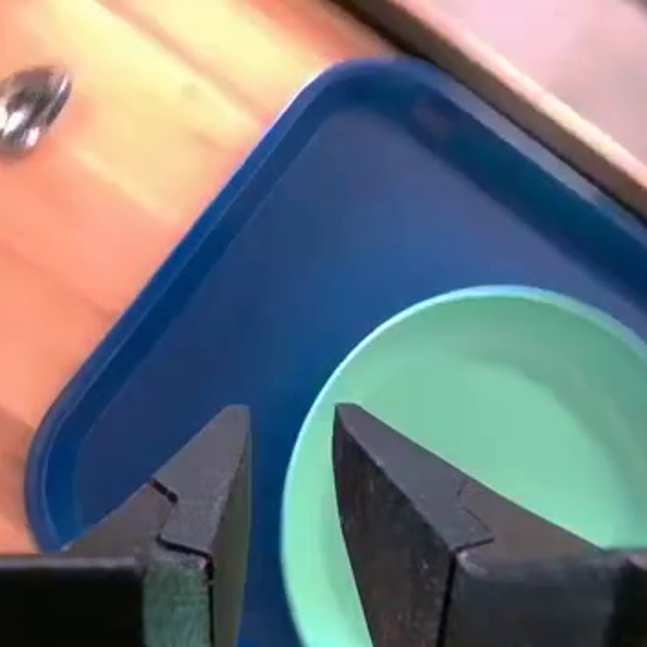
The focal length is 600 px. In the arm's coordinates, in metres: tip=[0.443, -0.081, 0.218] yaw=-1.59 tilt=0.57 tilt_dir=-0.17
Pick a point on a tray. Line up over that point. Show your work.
Tray: pixel (396, 203)
Spot straight below the gripper: (218, 443)
Gap right in the picture: about 0.107 m
Gap up in the picture: about 0.146 m
Picture right, in the arm's axes = (cos(yaw), sin(yaw)) = (cos(-1.59), sin(-1.59)) = (-0.019, -1.000)
Picture up, in the arm's axes = (-sin(yaw), cos(yaw)) = (1.000, -0.019)
Move = gap right * picture right + gap up * picture up = 0.107 * (-0.019, -1.000) + 0.146 * (1.000, -0.019) = (0.144, -0.110) m
Target = tip + move = (0.443, -0.081) + (0.144, -0.110) = (0.587, -0.191) m
Length of the move = sqrt(0.144^2 + (-0.110)^2) = 0.181 m
Lined up before the move (within 0.02 m)? 0.181 >= 0.02, so no
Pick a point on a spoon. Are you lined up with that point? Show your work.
Spoon: pixel (19, 107)
Spot straight below the gripper: (218, 443)
Gap right in the picture: about -0.117 m
Gap up in the picture: about 0.183 m
Picture right, in the arm's axes = (cos(yaw), sin(yaw)) = (cos(-1.59), sin(-1.59)) = (-0.019, -1.000)
Picture up, in the arm's axes = (-sin(yaw), cos(yaw)) = (1.000, -0.019)
Move = gap right * picture right + gap up * picture up = -0.117 * (-0.019, -1.000) + 0.183 * (1.000, -0.019) = (0.185, 0.114) m
Target = tip + move = (0.443, -0.081) + (0.185, 0.114) = (0.628, 0.033) m
Length of the move = sqrt(0.185^2 + 0.114^2) = 0.217 m
Lined up (within 0.02 m)? 0.217 >= 0.02, so no
